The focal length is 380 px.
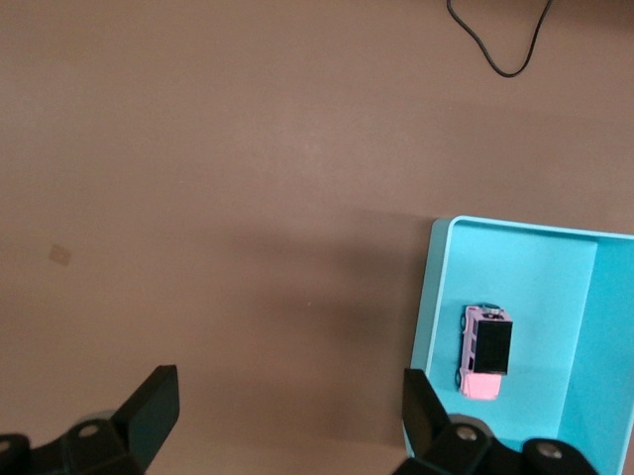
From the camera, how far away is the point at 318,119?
0.50 meters

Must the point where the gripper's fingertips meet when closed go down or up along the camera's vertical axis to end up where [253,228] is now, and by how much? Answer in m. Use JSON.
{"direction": "up", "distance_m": 0.074}

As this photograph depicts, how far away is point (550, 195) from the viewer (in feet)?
1.64

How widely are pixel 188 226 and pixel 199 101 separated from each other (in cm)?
16.5

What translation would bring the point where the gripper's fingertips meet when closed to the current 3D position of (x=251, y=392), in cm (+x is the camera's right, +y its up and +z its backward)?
(-8.7, -16.0, -38.3)

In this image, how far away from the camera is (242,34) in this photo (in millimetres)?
485

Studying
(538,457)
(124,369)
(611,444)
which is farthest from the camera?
(124,369)

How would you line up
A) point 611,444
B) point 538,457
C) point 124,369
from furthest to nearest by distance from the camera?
point 124,369 → point 611,444 → point 538,457

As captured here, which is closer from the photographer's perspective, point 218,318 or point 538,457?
point 538,457

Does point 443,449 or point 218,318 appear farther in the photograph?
point 218,318

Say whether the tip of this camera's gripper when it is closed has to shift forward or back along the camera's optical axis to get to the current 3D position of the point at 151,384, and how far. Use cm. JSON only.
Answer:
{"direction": "back", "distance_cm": 3.1}

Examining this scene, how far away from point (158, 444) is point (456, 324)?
1.518 feet

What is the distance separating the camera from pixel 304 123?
1.631 ft

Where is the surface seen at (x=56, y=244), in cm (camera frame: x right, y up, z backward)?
(-36.5, -0.8, -52.8)

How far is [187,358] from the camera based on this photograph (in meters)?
0.54

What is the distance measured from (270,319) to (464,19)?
463mm

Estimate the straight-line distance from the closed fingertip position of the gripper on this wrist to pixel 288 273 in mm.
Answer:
361

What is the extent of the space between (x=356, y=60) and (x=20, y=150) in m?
0.46

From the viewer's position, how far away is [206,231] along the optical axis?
519 mm

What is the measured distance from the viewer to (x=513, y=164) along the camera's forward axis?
19.51 inches

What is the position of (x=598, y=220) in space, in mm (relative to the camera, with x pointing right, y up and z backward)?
(369, 25, -501)

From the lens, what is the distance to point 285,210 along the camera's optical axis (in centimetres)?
51.2

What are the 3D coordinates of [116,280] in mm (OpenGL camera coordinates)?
(-283, -58, -532)

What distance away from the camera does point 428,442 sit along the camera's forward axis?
114mm

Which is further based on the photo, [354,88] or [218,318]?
[218,318]

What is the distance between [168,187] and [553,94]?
514 mm

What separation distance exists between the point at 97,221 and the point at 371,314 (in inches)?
15.65
